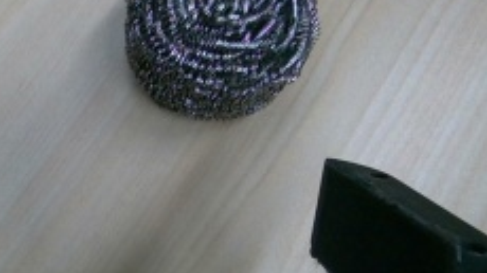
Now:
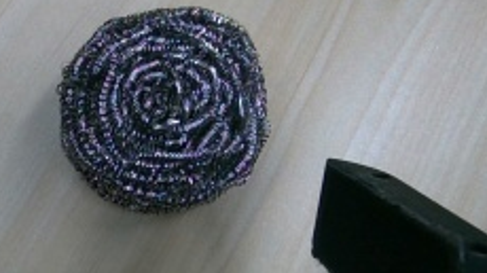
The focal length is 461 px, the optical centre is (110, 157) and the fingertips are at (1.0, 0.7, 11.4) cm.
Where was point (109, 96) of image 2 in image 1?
out of view
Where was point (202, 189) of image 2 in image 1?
[256, 79]
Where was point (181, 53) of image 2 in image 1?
out of view
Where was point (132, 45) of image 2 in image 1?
out of view
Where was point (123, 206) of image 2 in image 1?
[177, 108]
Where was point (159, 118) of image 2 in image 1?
[221, 13]
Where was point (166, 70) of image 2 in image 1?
out of view
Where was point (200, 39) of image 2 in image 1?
out of view
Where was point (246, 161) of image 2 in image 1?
[297, 58]
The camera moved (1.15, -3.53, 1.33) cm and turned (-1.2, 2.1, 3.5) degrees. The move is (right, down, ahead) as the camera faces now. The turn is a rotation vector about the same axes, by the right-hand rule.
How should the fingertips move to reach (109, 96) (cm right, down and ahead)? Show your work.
Match in image 1: out of view, so can't triangulate
Estimated depth ≈ 12.0 cm
Right of the camera = (x - centre x) * depth / focal length = (109 - 110) * 12.0 / 461 = 0.0 cm
Down from the camera = (y - centre y) * depth / focal length = (96 - 157) * 12.0 / 461 = -1.6 cm
Offset = (right, down, depth) - fingertips = (0.0, -1.6, 12.0) - (1.0, 0.7, 11.4) = (-1.0, -2.3, 0.6) cm
Between the fingers? no
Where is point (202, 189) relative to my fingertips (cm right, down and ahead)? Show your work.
Match in image 1: (256, 79)
Lens distortion: small
With the camera's turn undone = (256, 79) rotated by (1.2, -2.1, -3.5) degrees = (233, 62)
Parallax in y = 62 - 189 = -127 px
Pixels from centre = 62 - 157 = -95 px
Depth = (focal length * move down - pixels from centre * move ahead) / parallax = (461 * (-3.53) - (-95) * 1.33) / (-127) = (-1627.33 - (-126.35)) / (-127) = -1500.98 / (-127) = 11.8 cm
Right of the camera = (x - centre x) * depth / focal length = (202 - 110) * 11.8 / 461 = 2.4 cm
Down from the camera = (y - centre y) * depth / focal length = (189 - 157) * 11.8 / 461 = 0.8 cm
Offset = (right, down, depth) - fingertips = (2.4, 0.8, 11.8) - (1.0, 0.7, 11.4) = (1.4, 0.1, 0.4) cm
Between the fingers? yes
